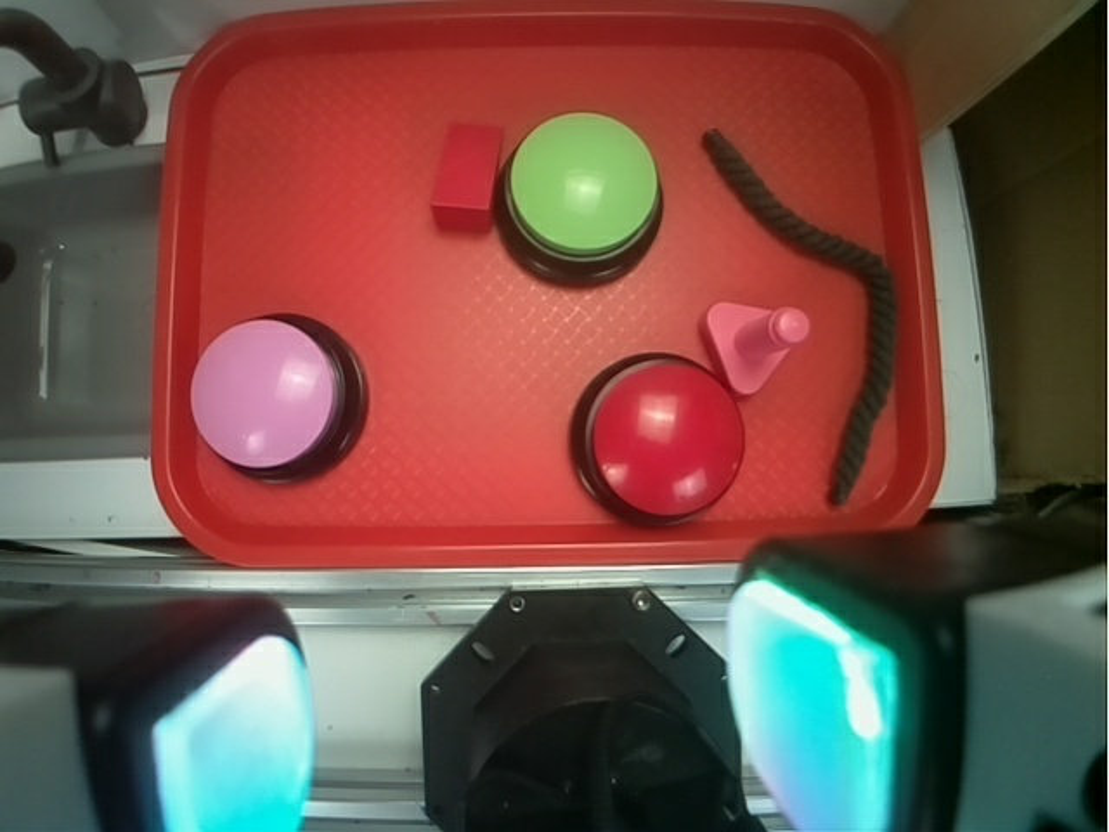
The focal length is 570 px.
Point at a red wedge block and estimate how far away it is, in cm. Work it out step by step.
Location: (466, 172)
Endpoints: (458, 231), (472, 125)
Size in pixels = sqrt((472 - 458)^2 + (231 - 125)^2) = 107 px
Real size: about 5.8 cm
Depth = focal length * real size / size in pixels = 570 * 5.8 / 107 = 30.9 cm
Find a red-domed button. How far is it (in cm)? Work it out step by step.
Location: (662, 434)
Endpoints: (664, 357), (664, 522)
Size in pixels = 522 - 357 = 165 px
Real size: about 7.8 cm
Depth = focal length * real size / size in pixels = 570 * 7.8 / 165 = 26.9 cm
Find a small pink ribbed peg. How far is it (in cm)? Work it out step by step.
Location: (758, 338)
Endpoints: (715, 305), (780, 363)
Size in pixels = sqrt((780 - 715)^2 + (363 - 305)^2) = 87 px
Real size: about 4.4 cm
Depth = focal length * real size / size in pixels = 570 * 4.4 / 87 = 28.8 cm
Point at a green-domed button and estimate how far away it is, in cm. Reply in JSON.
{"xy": [583, 186], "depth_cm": 27.5}
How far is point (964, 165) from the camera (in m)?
0.31
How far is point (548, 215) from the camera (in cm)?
27.6
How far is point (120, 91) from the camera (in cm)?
28.4
